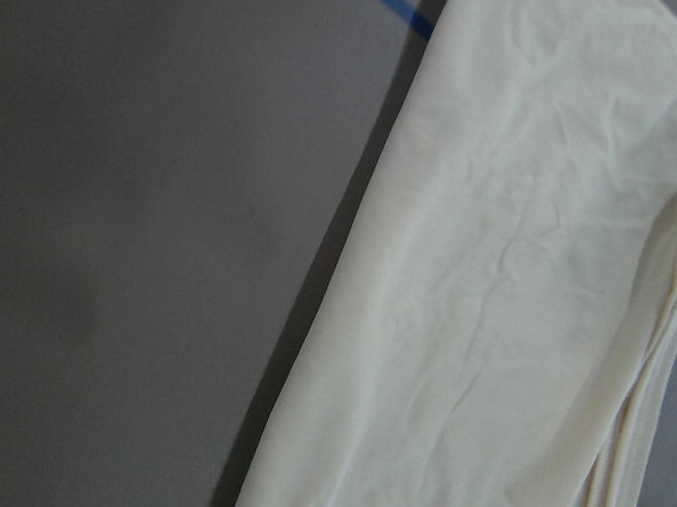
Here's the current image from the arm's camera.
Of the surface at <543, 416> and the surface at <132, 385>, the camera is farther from the surface at <543, 416>.
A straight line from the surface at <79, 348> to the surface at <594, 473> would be 12.6 in long.
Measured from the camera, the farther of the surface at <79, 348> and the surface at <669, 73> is the surface at <669, 73>.
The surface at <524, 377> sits 12.4 in from the camera.
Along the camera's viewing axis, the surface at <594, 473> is 13.5 in out.
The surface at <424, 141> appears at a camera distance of 10.6 in.
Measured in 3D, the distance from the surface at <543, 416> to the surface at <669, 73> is 9.5 in.
